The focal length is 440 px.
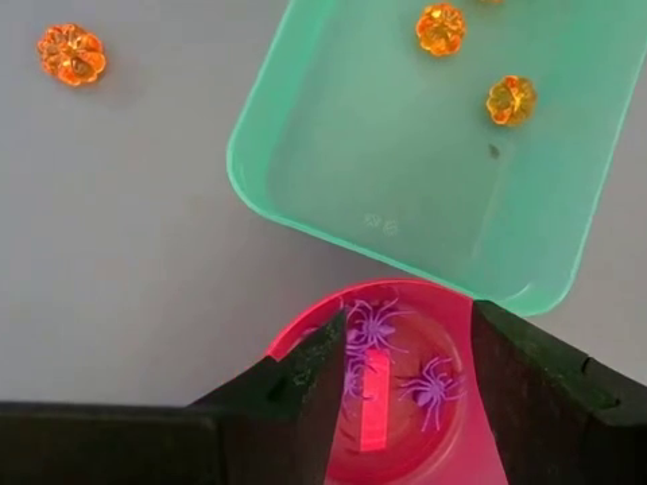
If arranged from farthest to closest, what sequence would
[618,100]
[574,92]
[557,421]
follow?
[574,92]
[618,100]
[557,421]

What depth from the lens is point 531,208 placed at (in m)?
0.19

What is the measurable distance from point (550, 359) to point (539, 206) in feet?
0.43

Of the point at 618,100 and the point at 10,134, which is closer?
the point at 618,100

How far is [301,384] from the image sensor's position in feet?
0.22

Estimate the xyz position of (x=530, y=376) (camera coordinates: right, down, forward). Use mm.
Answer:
(35, 22, 70)

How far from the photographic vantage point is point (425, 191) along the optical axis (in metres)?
0.21

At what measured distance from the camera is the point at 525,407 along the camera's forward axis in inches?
2.85

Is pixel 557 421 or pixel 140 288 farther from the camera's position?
pixel 140 288

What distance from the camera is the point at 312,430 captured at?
0.231 ft

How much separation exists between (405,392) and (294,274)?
3.06 inches

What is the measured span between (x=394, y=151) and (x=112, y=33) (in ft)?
0.44

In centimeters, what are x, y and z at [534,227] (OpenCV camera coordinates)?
(9.1, -0.7, 18.1)

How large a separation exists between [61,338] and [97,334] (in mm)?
14

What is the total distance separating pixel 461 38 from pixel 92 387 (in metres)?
0.23

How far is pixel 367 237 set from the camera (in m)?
0.21

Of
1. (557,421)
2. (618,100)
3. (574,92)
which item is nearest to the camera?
(557,421)

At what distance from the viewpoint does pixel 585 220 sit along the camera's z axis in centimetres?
15.2

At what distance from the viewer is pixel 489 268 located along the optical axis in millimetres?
201

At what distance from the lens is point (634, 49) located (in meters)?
0.16

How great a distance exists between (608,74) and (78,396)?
0.852 ft

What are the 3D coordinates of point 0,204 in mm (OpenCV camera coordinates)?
(-133, -16, 190)

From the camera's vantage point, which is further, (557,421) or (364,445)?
(364,445)
